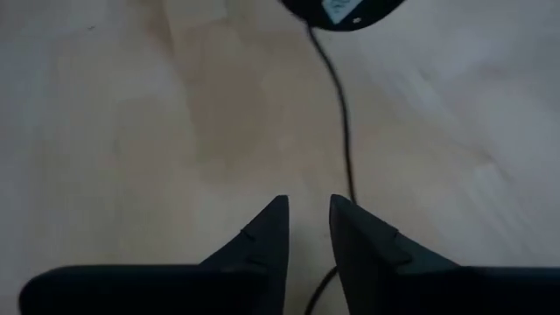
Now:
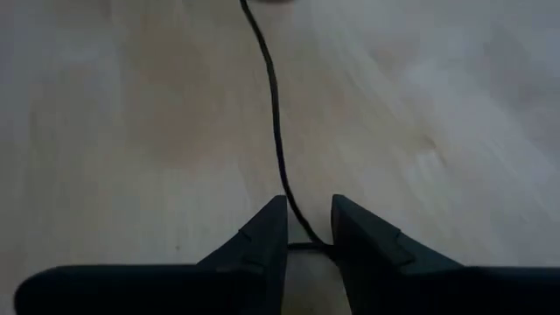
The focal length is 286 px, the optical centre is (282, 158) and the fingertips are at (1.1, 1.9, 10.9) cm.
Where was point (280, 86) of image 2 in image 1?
[351, 108]
